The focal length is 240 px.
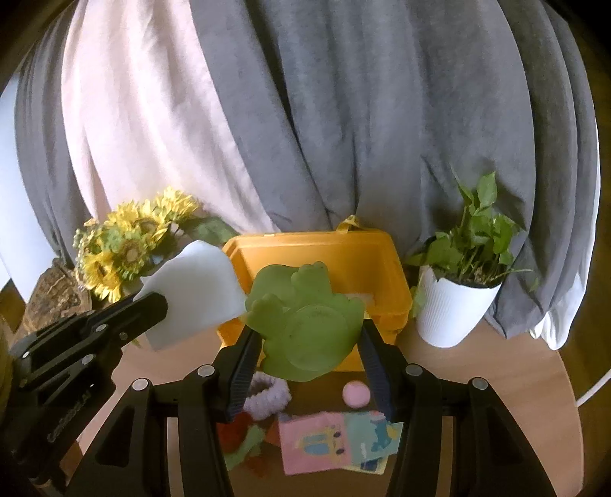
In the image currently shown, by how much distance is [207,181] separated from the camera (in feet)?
1.292

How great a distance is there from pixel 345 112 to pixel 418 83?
5.11 inches

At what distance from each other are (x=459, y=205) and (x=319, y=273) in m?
0.380

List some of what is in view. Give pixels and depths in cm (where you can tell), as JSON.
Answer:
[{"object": "round wooden table", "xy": [516, 386]}, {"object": "green frog toy", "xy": [306, 325], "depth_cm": 10.6}]

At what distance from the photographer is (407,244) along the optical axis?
0.407 m

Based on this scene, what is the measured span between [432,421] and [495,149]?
0.363 meters

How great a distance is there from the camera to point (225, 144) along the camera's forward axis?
0.412 meters

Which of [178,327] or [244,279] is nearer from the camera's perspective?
[178,327]

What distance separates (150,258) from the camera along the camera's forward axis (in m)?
0.324

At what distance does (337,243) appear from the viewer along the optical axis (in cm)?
40.6

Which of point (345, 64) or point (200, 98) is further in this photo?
point (200, 98)

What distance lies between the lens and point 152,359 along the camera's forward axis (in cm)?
37.0

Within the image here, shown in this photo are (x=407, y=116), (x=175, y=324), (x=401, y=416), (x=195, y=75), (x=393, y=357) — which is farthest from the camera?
(x=195, y=75)

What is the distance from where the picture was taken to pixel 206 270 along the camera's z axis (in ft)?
0.493

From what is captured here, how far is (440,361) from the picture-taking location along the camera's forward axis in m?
0.325

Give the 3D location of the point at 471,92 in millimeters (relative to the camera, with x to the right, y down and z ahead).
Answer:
(232, -241, 207)

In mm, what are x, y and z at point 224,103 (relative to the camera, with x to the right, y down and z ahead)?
(-161, -303, 354)

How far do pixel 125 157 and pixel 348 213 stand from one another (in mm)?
491
